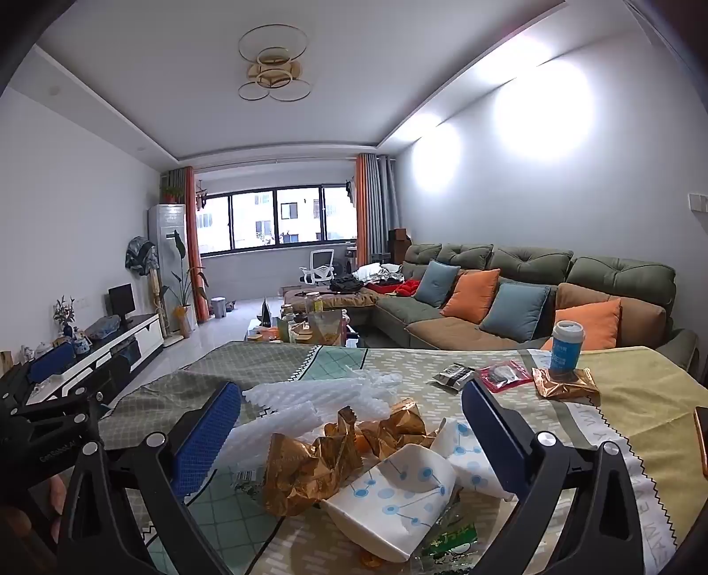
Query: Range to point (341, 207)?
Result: 4.75 meters.
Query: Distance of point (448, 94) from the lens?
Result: 1.86 meters.
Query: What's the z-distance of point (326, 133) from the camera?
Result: 2.88 meters.
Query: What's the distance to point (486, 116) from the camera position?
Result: 1.77 meters.
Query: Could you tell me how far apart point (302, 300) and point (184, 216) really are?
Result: 2.20 meters.
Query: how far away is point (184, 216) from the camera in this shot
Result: 2.88 meters.
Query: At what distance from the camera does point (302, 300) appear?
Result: 2.14 meters.
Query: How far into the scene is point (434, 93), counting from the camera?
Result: 1.89 meters.
